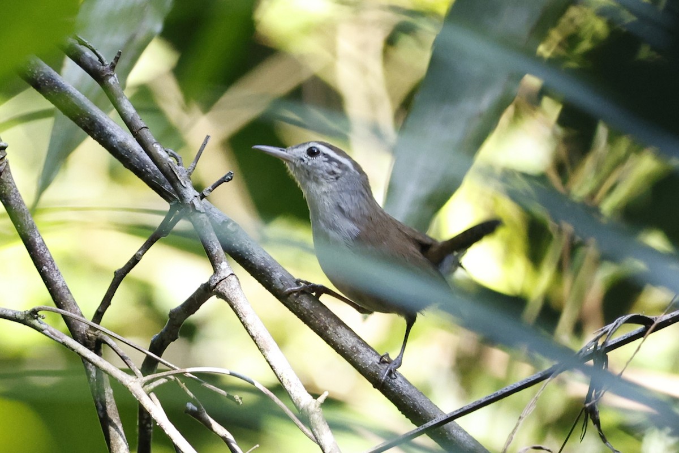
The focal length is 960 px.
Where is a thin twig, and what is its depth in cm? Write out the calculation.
Location: (241, 377)
Edges: (145, 376), (313, 435)
Size in pixels = sqrt((313 - 145)^2 + (435 - 376)^2) = 178 px
Actual size: about 5.9 cm
Depth = focal length * actual size / size in pixels = 960 * 5.9 / 178 = 31.8 cm
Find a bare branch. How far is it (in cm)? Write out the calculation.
Location: (135, 260)
Edges: (91, 320), (177, 210)
Size in pixels = sqrt((177 - 91)^2 + (320 - 210)^2) = 140 px
Actual size: about 5.0 cm
Depth = focal length * actual size / size in pixels = 960 * 5.0 / 140 = 34.3 cm
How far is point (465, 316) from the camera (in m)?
0.314
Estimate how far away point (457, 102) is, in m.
0.375
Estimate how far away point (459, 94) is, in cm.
37.7
